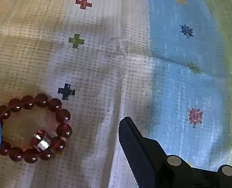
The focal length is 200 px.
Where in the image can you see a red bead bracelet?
(60,113)

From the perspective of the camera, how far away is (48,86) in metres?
0.18

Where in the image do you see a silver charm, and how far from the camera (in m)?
(41, 142), 0.156 m

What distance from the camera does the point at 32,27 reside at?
19.9 cm

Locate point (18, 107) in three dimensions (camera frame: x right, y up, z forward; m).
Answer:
(-0.088, -0.014, 0.168)

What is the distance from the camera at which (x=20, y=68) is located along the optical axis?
0.18m

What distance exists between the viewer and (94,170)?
16.7cm

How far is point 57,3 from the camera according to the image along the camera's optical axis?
0.714ft

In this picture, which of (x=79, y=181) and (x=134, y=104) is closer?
(x=79, y=181)

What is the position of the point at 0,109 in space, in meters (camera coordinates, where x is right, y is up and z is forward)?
(-0.105, -0.016, 0.162)

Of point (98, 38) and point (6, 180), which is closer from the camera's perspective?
point (6, 180)

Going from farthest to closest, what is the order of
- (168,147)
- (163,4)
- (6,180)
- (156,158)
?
1. (163,4)
2. (168,147)
3. (6,180)
4. (156,158)

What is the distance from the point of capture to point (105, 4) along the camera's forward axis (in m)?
0.23

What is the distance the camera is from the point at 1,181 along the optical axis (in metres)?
0.15

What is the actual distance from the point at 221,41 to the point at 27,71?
0.884 ft

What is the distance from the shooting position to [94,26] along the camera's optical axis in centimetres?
21.7

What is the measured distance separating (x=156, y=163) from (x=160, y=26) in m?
0.20

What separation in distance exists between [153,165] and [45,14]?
0.20 meters

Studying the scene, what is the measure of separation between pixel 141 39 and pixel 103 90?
3.05 inches
